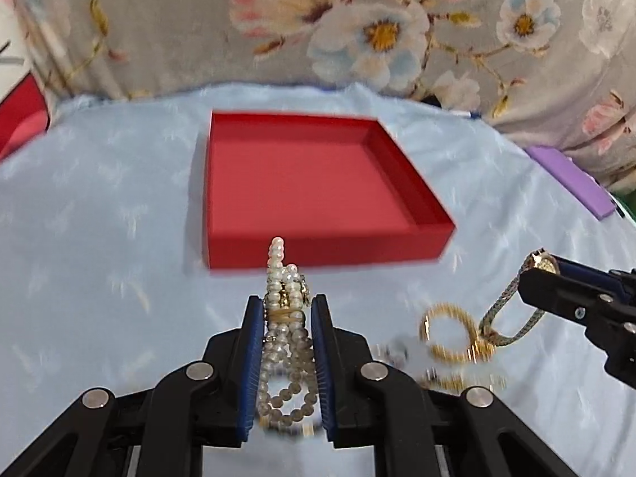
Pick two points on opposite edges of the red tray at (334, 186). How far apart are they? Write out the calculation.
True size ~ 25.9 cm
Opposite edges: (205, 190), (430, 190)
Size in the image = 430 - 205 = 225 px
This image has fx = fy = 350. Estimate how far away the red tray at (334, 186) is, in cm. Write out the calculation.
Depth = focal length * true size / size in the image = 350 * 25.9 / 225 = 40.3 cm
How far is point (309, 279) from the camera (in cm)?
30.8
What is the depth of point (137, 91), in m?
0.550
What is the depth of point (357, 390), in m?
0.070
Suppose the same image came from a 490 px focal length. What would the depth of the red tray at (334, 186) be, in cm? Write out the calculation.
Depth = focal length * true size / size in the image = 490 * 25.9 / 225 = 56.4 cm
